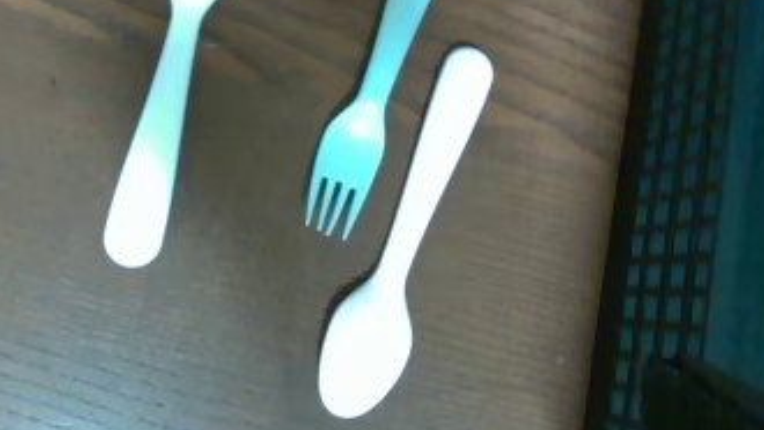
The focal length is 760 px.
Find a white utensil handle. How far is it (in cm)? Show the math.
Location: (466, 79)
Endpoints: (394, 281), (475, 50)
Size in pixels = √((475 - 394)² + (281 - 50)²) = 245 px
True size ≈ 10.4 cm
Distance from the camera = focal length × true size / size in pixels = 760 × 10.4 / 245 = 32.3 cm
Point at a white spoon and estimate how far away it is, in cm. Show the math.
Location: (366, 336)
Endpoints: (343, 416), (466, 47)
Size in pixels = √((466 - 343)² + (416 - 47)²) = 389 px
True size ≈ 15.9 cm
Distance from the camera = focal length × true size / size in pixels = 760 × 15.9 / 389 = 31.1 cm
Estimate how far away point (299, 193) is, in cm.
30.6
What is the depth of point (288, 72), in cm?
31.5
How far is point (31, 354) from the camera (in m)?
0.281
